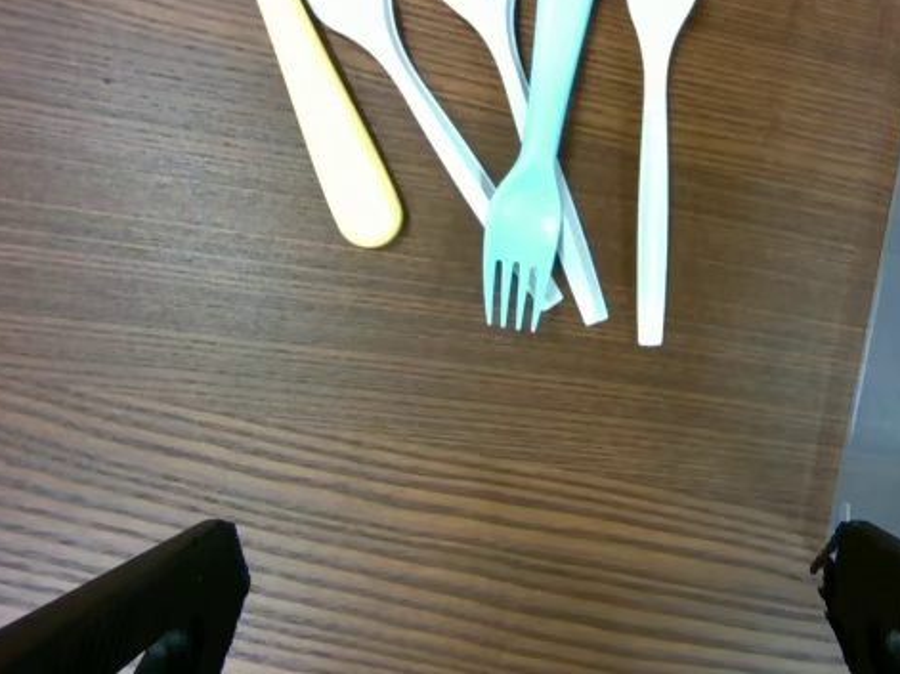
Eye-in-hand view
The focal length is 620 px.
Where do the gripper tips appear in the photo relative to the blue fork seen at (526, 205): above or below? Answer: The gripper tips appear below the blue fork seen at (526, 205) in the photo.
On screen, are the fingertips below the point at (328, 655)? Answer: No.
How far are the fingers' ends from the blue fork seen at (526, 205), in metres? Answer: I estimate 0.136 metres.
